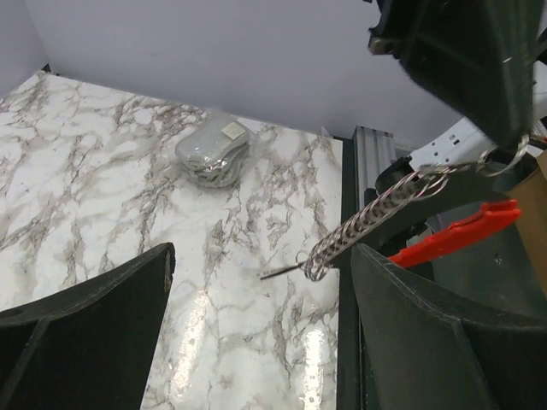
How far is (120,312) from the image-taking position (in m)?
0.099

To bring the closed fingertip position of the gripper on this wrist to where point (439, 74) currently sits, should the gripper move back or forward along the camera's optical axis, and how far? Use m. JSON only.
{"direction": "forward", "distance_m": 0.042}

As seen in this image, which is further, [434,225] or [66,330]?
[434,225]

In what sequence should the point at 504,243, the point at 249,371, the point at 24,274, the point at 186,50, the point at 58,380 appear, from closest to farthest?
the point at 58,380
the point at 249,371
the point at 24,274
the point at 504,243
the point at 186,50

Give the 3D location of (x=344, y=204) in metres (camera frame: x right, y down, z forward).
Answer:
(0.132, -0.009, 0.639)

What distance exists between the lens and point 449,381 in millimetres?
67

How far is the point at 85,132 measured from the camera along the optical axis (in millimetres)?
645

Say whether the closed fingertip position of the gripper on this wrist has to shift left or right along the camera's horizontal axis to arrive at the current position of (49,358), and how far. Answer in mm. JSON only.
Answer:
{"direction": "left", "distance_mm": 40}

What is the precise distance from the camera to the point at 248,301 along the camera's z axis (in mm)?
481

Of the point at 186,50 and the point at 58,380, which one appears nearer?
the point at 58,380

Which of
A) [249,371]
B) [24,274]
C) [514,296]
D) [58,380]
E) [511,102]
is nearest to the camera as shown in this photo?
[58,380]

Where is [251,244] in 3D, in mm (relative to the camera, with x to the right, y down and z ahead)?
(-39, 58, 544)

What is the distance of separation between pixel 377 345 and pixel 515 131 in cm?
12.1

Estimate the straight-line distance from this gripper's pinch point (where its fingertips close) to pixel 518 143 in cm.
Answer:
13.2

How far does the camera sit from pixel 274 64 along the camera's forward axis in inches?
27.91

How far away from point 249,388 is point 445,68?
393 mm

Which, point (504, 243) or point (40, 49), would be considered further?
point (40, 49)

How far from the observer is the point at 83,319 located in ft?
0.263

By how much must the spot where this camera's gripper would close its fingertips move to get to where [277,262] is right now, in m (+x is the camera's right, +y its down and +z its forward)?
(0.009, 0.066, 0.382)

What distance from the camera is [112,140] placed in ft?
2.110

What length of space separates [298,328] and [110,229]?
1.060 feet

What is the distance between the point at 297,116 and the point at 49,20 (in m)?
0.573

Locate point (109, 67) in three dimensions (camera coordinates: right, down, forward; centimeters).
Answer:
(-38.5, -32.7, 76.9)

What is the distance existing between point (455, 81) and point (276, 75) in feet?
1.953

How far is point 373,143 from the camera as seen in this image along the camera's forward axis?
30.64 inches

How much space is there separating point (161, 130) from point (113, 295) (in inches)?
25.52

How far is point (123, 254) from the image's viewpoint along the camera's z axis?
49.4 centimetres
